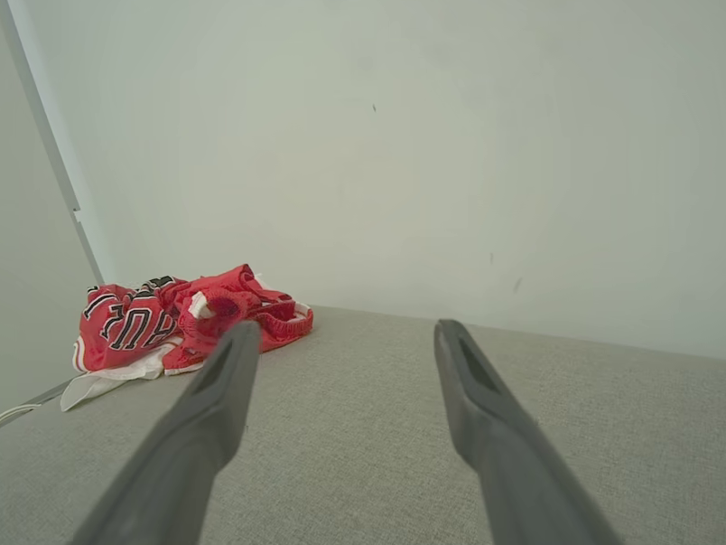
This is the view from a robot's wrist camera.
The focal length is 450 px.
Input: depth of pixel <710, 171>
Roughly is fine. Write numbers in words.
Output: forty-three centimetres
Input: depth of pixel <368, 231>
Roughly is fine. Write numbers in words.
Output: sixty-eight centimetres
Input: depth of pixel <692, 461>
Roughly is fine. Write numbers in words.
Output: twenty-three centimetres
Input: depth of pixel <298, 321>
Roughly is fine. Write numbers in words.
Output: fifty centimetres
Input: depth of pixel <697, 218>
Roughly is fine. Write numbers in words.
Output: forty-four centimetres
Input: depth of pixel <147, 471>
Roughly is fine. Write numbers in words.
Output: seven centimetres
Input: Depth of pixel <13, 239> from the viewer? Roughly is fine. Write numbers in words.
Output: one hundred fourteen centimetres
